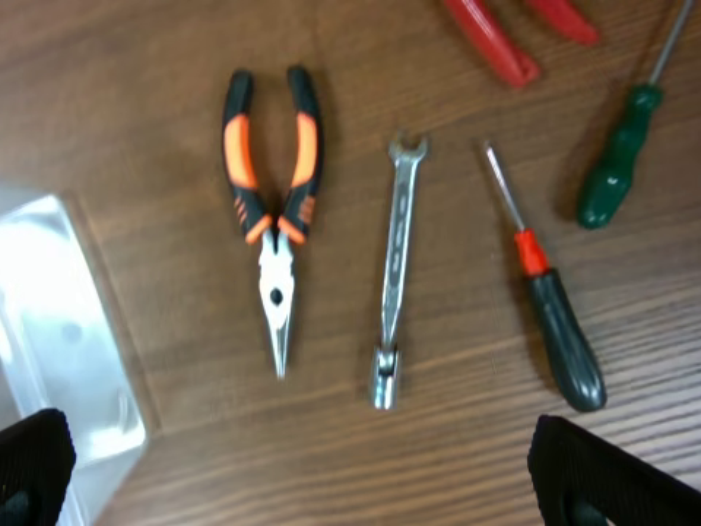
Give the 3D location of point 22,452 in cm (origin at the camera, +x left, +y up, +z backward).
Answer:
(5.5, -3.2, -7.3)

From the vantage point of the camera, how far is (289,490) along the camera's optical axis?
0.896 ft

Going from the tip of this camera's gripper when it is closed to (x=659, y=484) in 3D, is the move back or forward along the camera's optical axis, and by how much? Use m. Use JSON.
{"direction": "back", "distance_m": 0.024}

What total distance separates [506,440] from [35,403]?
0.910 ft

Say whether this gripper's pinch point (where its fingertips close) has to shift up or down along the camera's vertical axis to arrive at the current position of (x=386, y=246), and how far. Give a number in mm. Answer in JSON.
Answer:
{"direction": "up", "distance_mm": 44}

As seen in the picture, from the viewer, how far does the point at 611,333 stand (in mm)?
267

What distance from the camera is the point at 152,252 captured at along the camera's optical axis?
26.4cm

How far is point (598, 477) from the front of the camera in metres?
0.078

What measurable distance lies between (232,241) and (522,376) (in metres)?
0.176

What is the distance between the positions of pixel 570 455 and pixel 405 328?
182 mm

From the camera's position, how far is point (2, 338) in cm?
26.6

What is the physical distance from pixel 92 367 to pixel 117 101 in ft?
0.515

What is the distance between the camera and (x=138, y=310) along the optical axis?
0.266m

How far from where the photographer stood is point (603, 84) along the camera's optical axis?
259mm

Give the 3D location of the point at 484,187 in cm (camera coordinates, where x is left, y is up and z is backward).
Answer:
(-7.0, 4.0, -26.2)

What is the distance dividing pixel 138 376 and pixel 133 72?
17.6cm

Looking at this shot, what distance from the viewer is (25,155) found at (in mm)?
259

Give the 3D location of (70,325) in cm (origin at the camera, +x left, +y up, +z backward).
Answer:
(16.7, -3.7, -26.6)

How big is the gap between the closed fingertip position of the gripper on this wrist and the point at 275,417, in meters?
0.187

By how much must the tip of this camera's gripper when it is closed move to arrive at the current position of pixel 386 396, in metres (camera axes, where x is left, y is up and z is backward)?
(-0.029, -0.038, -0.166)

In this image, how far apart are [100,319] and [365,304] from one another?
156mm

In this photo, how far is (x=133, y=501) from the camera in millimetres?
274
